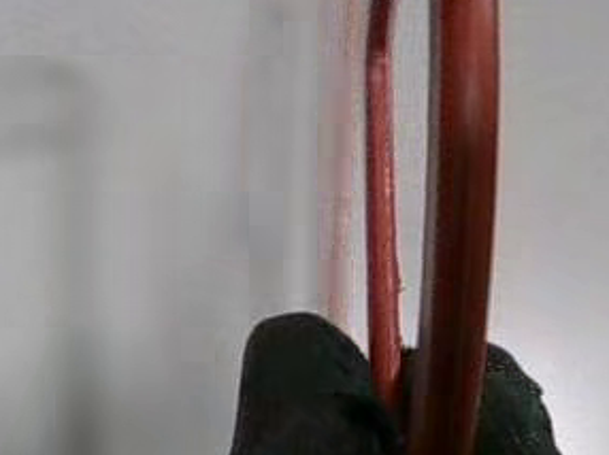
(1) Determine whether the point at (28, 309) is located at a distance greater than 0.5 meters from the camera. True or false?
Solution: false
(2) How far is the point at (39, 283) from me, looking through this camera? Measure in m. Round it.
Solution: 0.22 meters
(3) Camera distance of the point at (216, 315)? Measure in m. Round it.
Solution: 0.24 meters
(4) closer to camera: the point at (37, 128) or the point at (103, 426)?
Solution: the point at (103, 426)
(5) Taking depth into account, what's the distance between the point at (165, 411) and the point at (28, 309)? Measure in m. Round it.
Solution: 0.04 meters
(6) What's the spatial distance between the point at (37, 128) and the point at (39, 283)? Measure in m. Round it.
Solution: 0.05 meters
